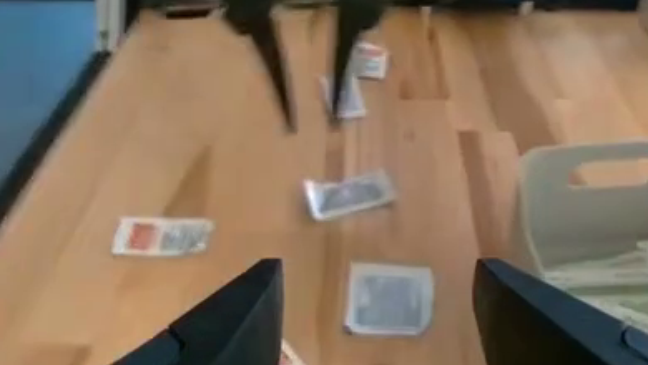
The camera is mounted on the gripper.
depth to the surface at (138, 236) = 35.4 cm
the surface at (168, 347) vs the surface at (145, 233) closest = The surface at (168, 347)
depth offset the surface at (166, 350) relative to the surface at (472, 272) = -26.1 cm
